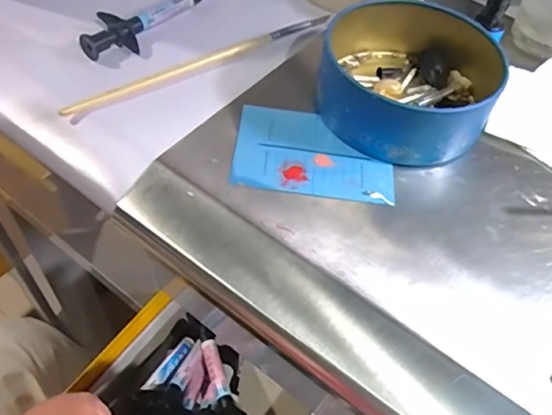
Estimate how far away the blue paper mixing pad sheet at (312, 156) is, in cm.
26.7
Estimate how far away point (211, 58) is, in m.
0.30
